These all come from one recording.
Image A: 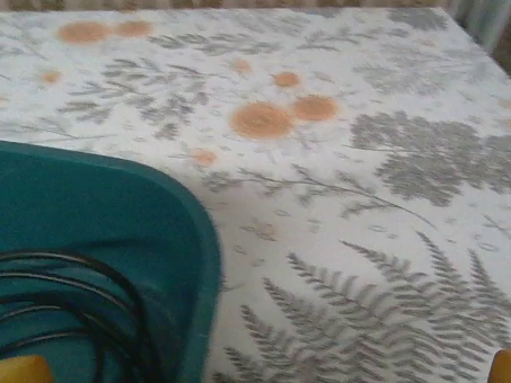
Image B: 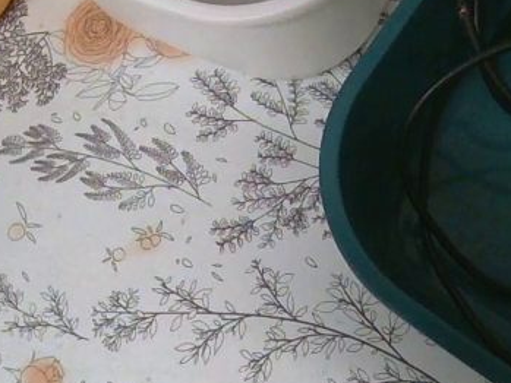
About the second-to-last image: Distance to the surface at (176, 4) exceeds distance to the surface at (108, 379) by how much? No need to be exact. 25 cm
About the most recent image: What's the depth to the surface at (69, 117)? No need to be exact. 27 cm
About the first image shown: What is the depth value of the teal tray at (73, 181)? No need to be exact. 17 cm
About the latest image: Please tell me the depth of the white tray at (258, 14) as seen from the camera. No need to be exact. 18 cm
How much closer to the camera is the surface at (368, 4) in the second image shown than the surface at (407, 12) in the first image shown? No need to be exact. 22 cm
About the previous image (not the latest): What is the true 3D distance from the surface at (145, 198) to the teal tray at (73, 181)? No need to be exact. 3 cm
